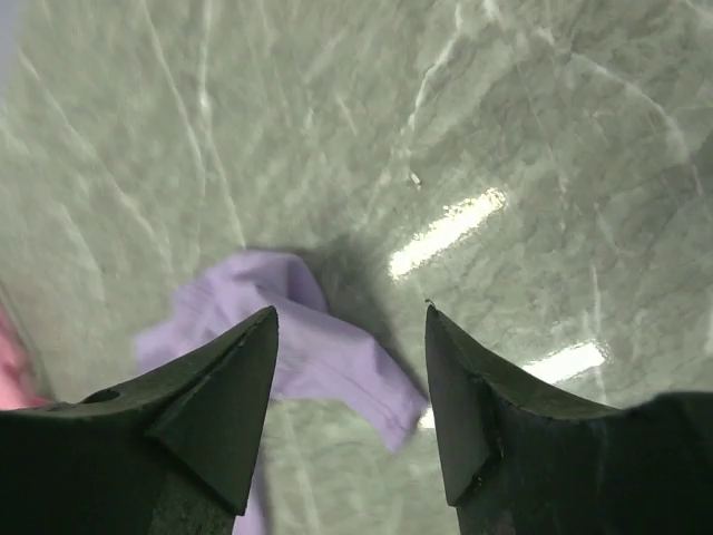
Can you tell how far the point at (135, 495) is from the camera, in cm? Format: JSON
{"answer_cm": 6.3}
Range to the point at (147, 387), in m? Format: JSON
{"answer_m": 0.082}
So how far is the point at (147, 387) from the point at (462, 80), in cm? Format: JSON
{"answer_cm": 19.9}
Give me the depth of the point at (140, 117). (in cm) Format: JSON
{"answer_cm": 37.5}
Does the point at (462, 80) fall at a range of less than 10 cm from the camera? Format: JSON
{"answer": false}
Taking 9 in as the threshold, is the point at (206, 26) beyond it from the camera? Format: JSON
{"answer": true}
